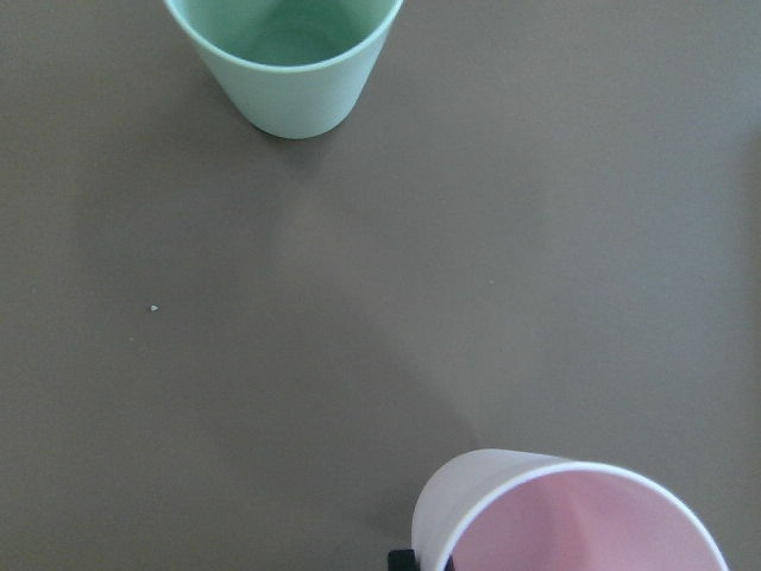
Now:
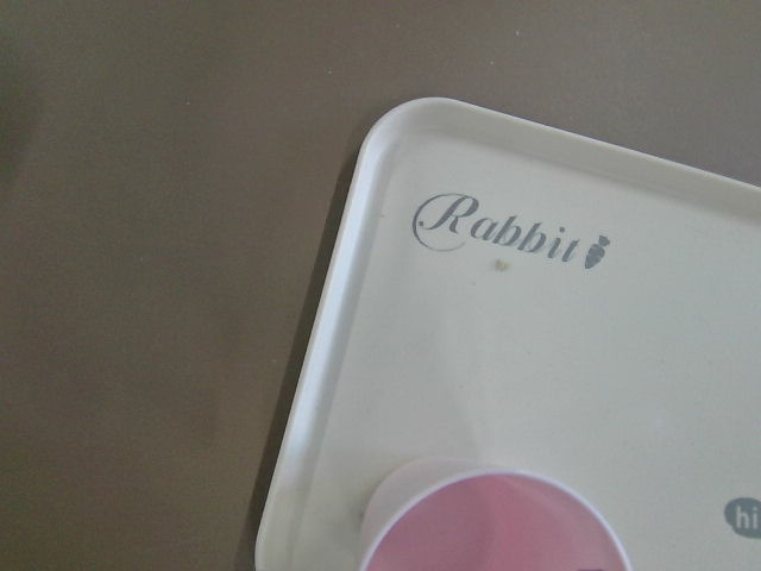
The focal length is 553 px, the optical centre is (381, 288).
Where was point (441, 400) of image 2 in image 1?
out of view
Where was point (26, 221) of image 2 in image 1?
[567, 274]
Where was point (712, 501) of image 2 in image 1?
out of view
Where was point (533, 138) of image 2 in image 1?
out of view
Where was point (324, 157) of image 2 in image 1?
out of view
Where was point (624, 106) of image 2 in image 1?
out of view
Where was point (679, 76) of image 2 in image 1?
out of view
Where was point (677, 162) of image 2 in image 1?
out of view
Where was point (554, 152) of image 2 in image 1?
out of view
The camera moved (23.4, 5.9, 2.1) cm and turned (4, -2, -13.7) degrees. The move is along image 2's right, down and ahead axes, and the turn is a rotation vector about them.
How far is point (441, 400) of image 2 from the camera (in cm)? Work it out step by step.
In image 1: out of view, so can't triangulate
Depth: about 22.9 cm
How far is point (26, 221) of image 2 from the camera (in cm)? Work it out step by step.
In image 1: (567, 274)
Lens distortion: small
Without the rotation = (567, 274) rotated by (-4, 2, 13.7) degrees = (583, 360)
Shift in x = 583 - 26 = 557 px
Pixels from centre = 583 - 381 = 202 px
Depth = (focal length * move right - pixels from centre * move ahead) / shift = (553 * 23.4 - 202 * 2.1) / 557 = (12940.2 - 424.2) / 557 = 12516 / 557 = 22.5 cm
